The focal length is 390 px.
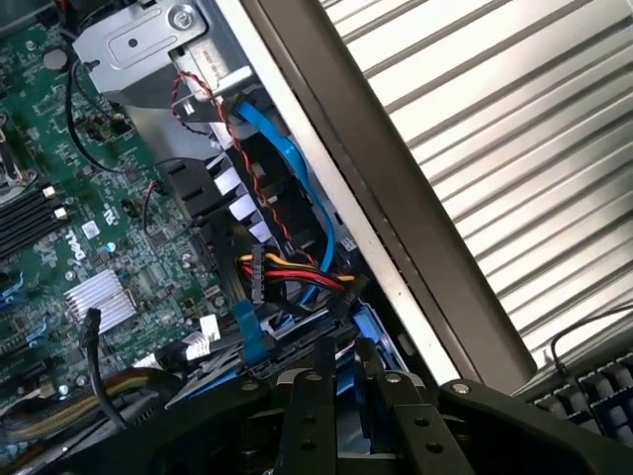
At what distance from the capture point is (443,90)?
1.224 feet

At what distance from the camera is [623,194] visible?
371 millimetres

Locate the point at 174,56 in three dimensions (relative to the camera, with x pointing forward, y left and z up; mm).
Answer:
(265, 97, 127)

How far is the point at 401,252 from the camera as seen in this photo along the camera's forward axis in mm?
185

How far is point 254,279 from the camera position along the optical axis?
6.29 inches

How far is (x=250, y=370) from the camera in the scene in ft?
0.651

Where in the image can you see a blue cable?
(297,168)

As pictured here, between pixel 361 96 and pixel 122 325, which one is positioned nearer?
pixel 361 96

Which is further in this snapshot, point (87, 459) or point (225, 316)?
point (225, 316)

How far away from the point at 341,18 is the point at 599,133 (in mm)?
275

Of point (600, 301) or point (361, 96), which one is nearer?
point (361, 96)

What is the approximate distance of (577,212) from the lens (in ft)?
1.210

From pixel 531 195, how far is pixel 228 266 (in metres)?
0.320

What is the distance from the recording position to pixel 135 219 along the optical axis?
0.337m

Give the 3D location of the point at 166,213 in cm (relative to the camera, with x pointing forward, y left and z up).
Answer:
(33.8, 13.0, 2.5)

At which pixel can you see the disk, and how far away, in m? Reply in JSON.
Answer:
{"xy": [345, 377], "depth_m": 0.227}

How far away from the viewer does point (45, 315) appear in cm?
32.9

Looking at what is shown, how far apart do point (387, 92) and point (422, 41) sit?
0.063 metres

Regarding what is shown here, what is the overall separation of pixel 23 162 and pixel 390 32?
35.7 centimetres
